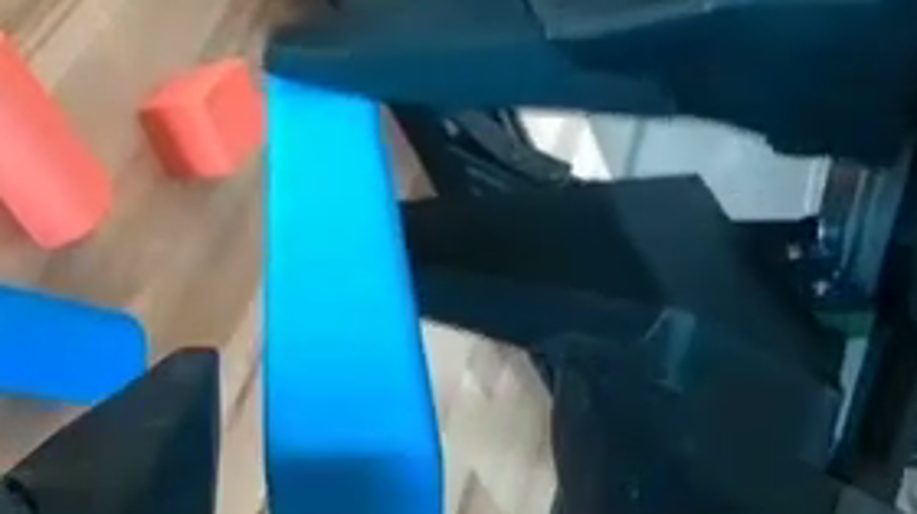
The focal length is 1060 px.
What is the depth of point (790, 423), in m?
0.174
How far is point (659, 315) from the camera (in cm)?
17.8
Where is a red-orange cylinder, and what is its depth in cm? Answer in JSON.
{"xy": [14, 139], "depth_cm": 30.3}
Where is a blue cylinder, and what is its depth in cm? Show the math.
Pixel: (34, 342)
Edges: (27, 398), (42, 291)
Size in the image = sqrt((42 - 27)**2 + (398 - 291)**2) = 108 px
Physical size ~ 3.1 cm
Depth = focal length * physical size / size in the image = 1060 * 3.1 / 108 = 30.4 cm
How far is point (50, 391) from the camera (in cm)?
31.0
